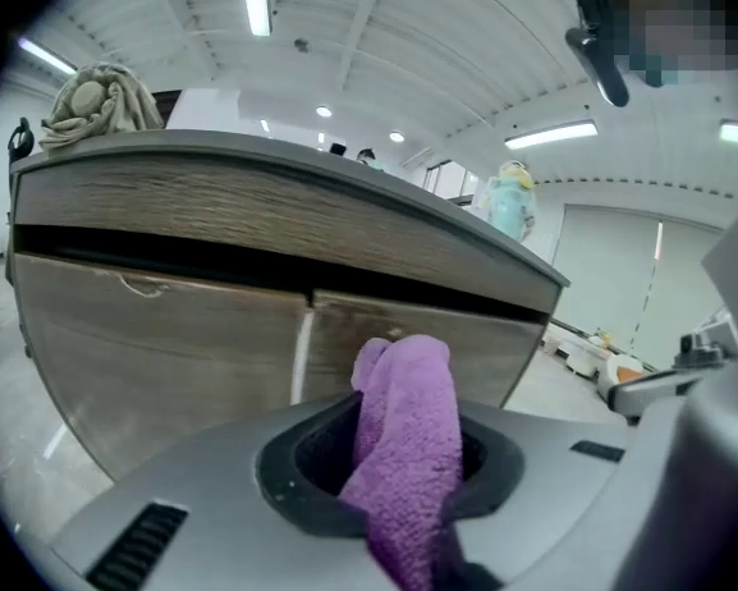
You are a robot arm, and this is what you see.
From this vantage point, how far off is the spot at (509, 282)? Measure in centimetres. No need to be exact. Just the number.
19
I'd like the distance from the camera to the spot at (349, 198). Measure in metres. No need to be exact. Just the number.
0.12
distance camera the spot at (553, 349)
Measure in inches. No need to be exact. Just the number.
84
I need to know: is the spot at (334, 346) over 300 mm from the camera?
no
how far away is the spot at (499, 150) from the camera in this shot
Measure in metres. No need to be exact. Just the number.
2.27
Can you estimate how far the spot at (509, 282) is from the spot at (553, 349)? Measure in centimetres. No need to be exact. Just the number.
333
